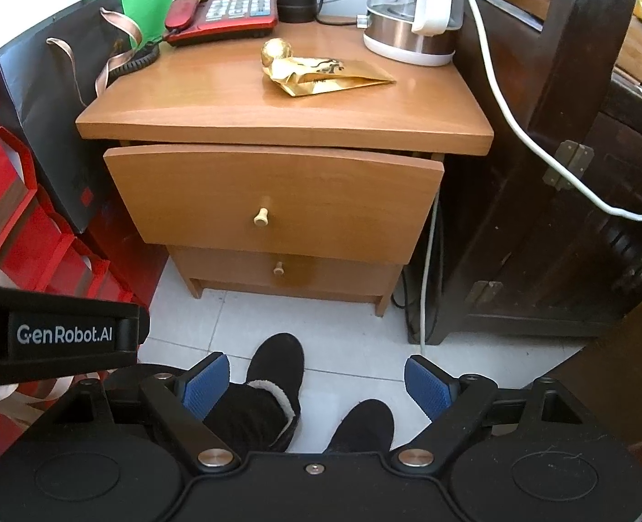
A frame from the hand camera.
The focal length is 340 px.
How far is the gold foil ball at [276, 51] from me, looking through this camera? About 32.1 centimetres
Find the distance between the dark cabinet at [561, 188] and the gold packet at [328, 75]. About 27.2 centimetres
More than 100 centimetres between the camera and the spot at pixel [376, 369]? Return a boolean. False
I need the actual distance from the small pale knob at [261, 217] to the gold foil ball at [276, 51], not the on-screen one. About 18.8 centimetres
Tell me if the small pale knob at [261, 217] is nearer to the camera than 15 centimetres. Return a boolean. False
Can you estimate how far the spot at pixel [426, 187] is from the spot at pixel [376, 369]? About 41.3 centimetres
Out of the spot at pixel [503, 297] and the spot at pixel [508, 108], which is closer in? The spot at pixel [508, 108]
